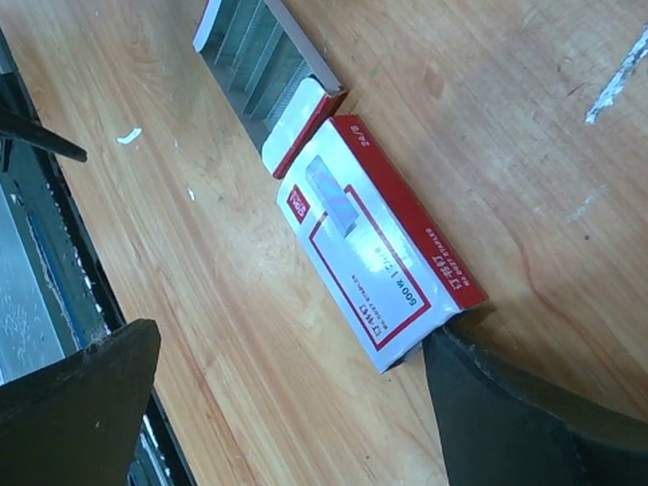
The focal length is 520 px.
left shift needed to align gripper with the box @ (398, 281)? (Y/N) Answer: N
How much distance separates the camera from the box @ (398, 281)? Answer: 14.3cm
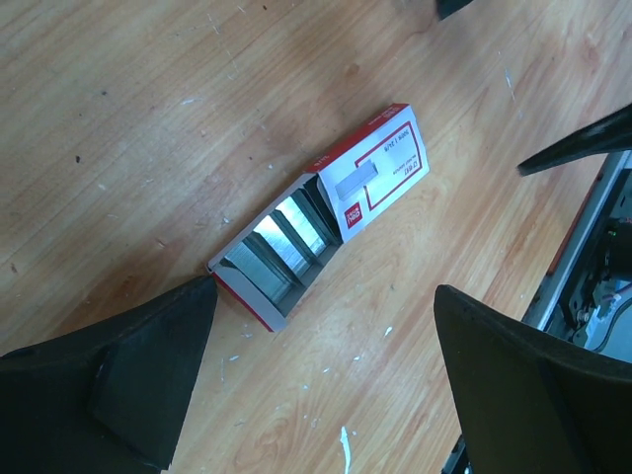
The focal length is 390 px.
left shift needed to align gripper with the small white-and-red cardboard box @ (269, 266)? (Y/N) Answer: Y
How much distance separates the camera from the small white-and-red cardboard box @ (269, 266)? Answer: 16.2cm
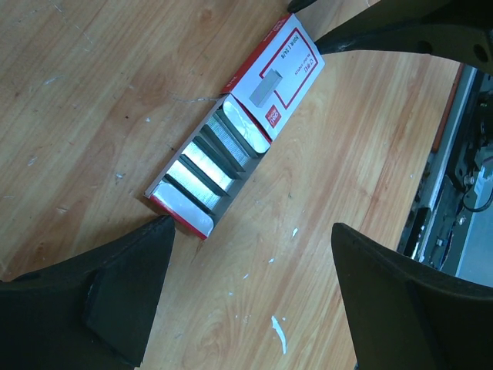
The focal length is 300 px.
left shift needed to align gripper with the white-and-red box @ (271, 84)? (Y/N) Answer: N
How much distance separates the camera from the white-and-red box @ (271, 84)? Answer: 17.0cm
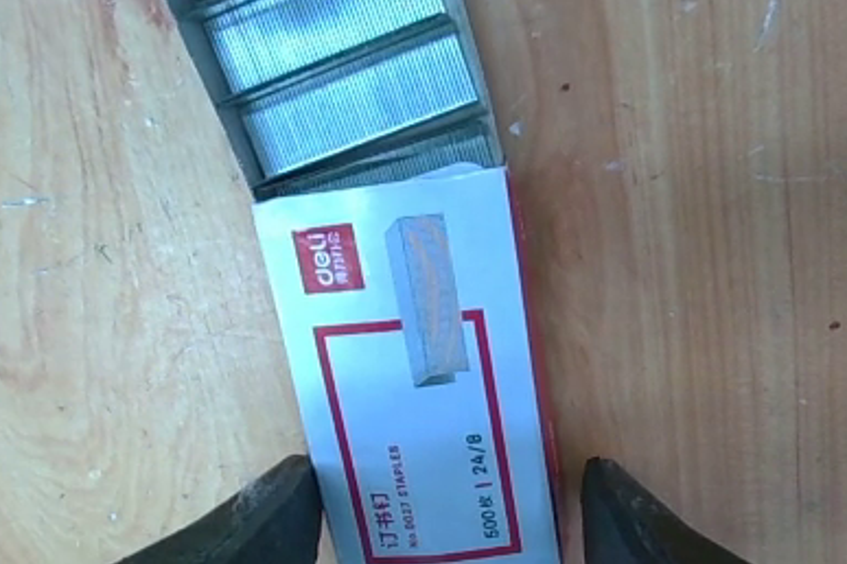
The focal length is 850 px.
How much distance separates the camera from the box @ (392, 278)? Answer: 12.6cm
